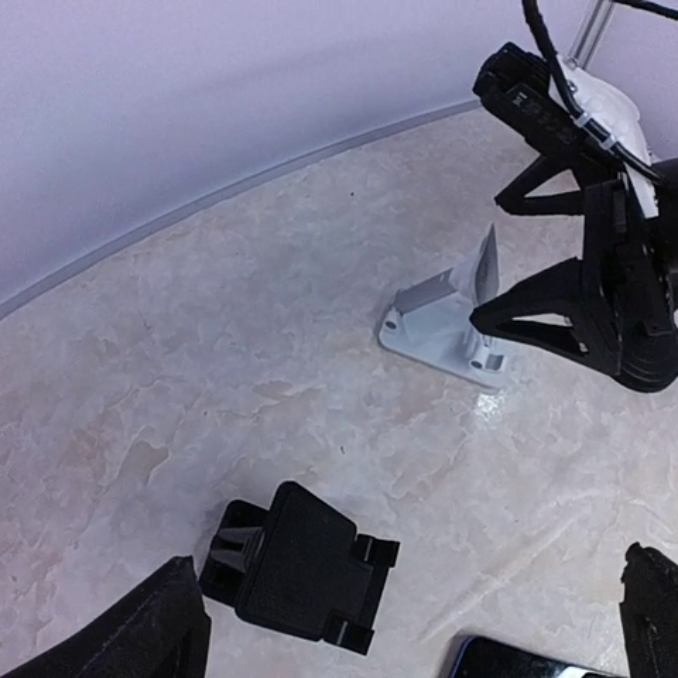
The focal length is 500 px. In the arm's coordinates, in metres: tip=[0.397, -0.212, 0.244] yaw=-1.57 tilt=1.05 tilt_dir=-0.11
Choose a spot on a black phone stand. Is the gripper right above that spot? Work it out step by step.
Black phone stand: pixel (290, 565)
Going straight down, the gripper lands at: (350, 615)
Offset right in the picture ≈ -0.031 m
Offset up in the picture ≈ 0.021 m
Picture right, in the arm's axes = (cos(yaw), sin(yaw)) = (cos(-1.57), sin(-1.57)) = (0.001, -1.000)
Picture up, in the arm's axes = (-sin(yaw), cos(yaw)) = (1.000, 0.001)
Move = offset right × picture right + offset up × picture up = -0.031 × (0.001, -1.000) + 0.021 × (1.000, 0.001) = (0.021, 0.031) m
Target = tip + move = (0.397, -0.212) + (0.021, 0.031) = (0.418, -0.181) m
Length of the move = √(0.021² + 0.031²) = 0.037 m
Lined up (within 0.02 m)? 0.037 ≥ 0.02, so no
